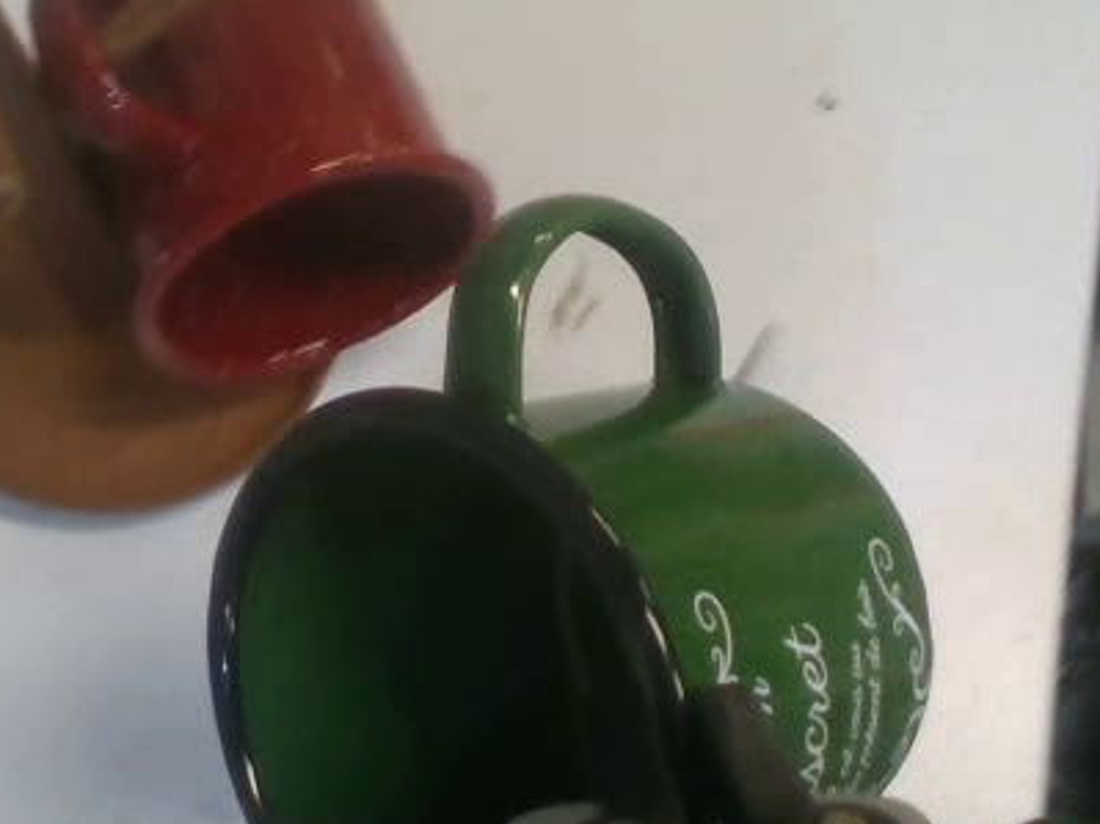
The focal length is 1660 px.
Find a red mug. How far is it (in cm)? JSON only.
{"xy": [332, 230], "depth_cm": 45.9}
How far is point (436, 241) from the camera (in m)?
0.439
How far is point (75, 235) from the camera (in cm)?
42.2
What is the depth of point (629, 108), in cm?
51.3
